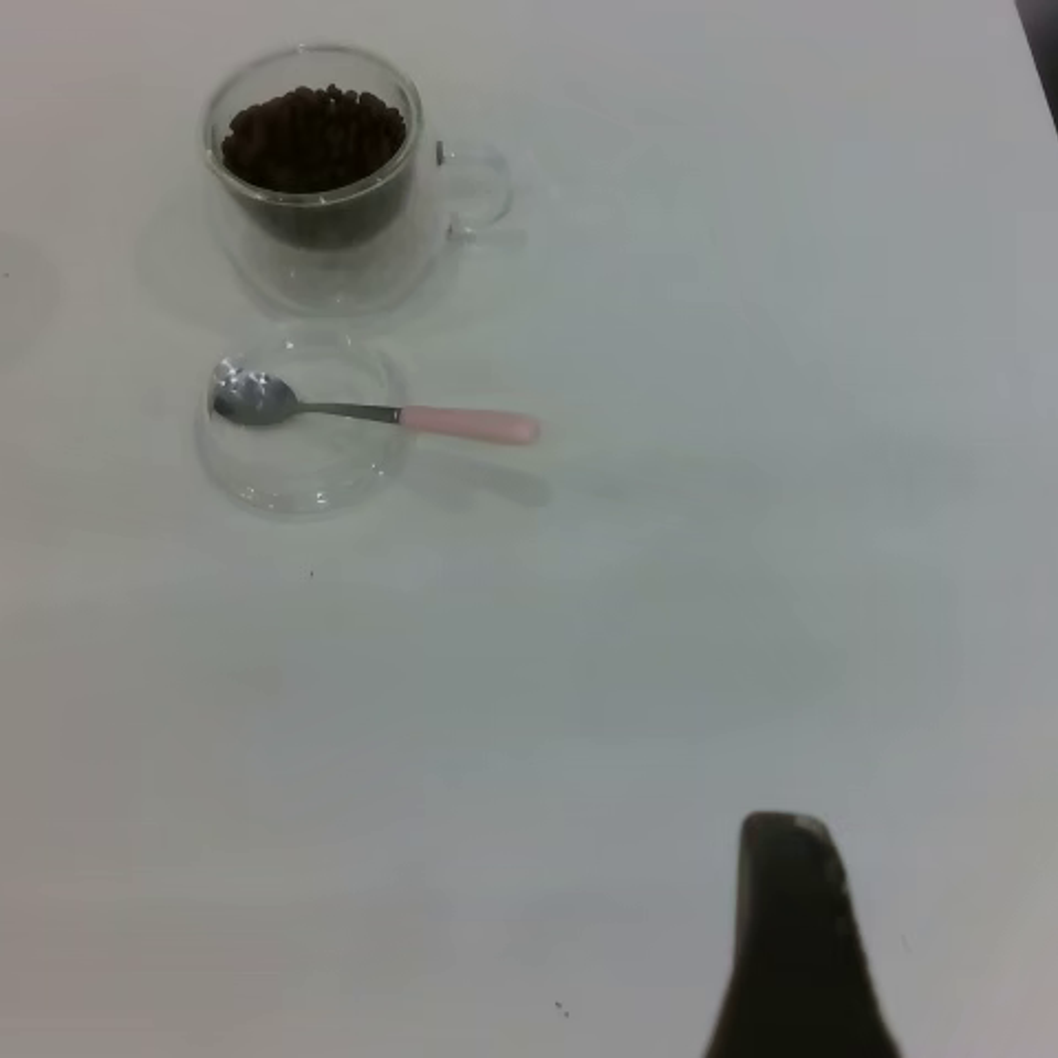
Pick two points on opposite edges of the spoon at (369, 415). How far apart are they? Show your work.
Physical size ≈ 13.5 cm
Opposite edges: (213, 393), (534, 439)
Size in pixels = √((534 − 213)² + (439 − 393)²) = 324 px
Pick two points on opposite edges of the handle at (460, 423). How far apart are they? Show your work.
Physical size ≈ 5.7 cm
Opposite edges: (400, 417), (538, 431)
Size in pixels = √((538 − 400)² + (431 − 417)²) = 139 px
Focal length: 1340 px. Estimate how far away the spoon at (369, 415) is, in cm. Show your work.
Depth = focal length × physical size ÷ size in pixels = 1340 × 13.5 ÷ 324 = 55.8 cm
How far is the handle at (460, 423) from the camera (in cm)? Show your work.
Depth = focal length × physical size ÷ size in pixels = 1340 × 5.7 ÷ 139 = 54.9 cm
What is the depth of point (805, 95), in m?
0.637
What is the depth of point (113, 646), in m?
0.505
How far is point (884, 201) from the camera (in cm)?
60.6
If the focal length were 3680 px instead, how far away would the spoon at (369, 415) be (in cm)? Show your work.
Depth = focal length × physical size ÷ size in pixels = 3680 × 13.5 ÷ 324 = 153.3 cm
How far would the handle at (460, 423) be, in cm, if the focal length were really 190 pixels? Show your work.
Depth = focal length × physical size ÷ size in pixels = 190 × 5.7 ÷ 139 = 7.8 cm
